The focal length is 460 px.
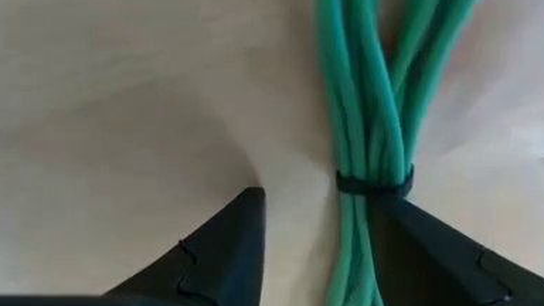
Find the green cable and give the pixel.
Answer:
(383, 109)

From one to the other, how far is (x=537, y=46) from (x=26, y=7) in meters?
0.107

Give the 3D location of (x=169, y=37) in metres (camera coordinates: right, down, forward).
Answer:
(-0.018, -0.020, 0.078)

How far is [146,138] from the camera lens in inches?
3.53

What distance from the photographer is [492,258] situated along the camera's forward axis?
72 mm

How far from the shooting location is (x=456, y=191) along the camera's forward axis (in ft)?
0.425

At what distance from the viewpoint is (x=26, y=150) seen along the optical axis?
0.276 feet

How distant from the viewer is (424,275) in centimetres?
7.6

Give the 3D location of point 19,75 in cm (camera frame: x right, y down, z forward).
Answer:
(-4.2, -1.3, 7.6)

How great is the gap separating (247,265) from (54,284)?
5.4 centimetres

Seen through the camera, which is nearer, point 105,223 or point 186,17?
point 186,17

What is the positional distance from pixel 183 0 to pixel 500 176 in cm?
10.3

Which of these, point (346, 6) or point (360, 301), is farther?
point (360, 301)

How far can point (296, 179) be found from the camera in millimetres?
107

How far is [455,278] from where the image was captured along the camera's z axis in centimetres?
6.6

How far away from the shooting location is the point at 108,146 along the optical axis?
8.9 cm

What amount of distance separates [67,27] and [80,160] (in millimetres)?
27
